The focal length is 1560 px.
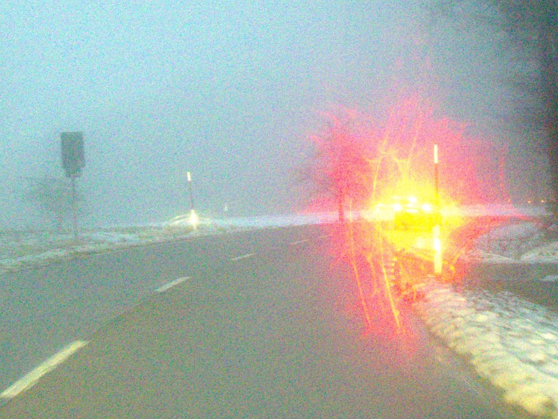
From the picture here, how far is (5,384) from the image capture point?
12.5 meters

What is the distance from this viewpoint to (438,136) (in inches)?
1029

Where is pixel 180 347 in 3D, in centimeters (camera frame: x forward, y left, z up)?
(1536, 97, -135)

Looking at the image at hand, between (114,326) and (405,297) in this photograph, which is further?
(405,297)

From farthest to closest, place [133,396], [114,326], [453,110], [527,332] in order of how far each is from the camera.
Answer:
[453,110]
[114,326]
[527,332]
[133,396]

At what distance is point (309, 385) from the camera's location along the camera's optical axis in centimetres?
1248

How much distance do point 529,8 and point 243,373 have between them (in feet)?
102

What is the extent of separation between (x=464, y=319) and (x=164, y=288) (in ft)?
26.5

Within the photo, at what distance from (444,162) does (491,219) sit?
1.22 meters

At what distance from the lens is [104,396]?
11660 mm

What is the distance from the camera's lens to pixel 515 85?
4138 centimetres

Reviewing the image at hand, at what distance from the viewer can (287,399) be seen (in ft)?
38.0

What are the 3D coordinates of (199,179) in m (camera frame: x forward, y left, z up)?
(54.87, 2.81, 1.05)

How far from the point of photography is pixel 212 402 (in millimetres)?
11415

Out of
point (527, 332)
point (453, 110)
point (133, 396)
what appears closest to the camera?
point (133, 396)

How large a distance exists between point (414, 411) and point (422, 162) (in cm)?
1528

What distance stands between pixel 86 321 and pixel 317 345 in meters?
3.53

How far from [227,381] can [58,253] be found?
75.3 feet

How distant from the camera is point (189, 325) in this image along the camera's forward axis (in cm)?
1799

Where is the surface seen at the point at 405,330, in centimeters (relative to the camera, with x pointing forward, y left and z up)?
(1695, -137, -130)

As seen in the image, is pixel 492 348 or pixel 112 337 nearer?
pixel 492 348

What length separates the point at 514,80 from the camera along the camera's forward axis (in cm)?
4190

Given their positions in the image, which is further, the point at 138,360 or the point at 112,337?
the point at 112,337
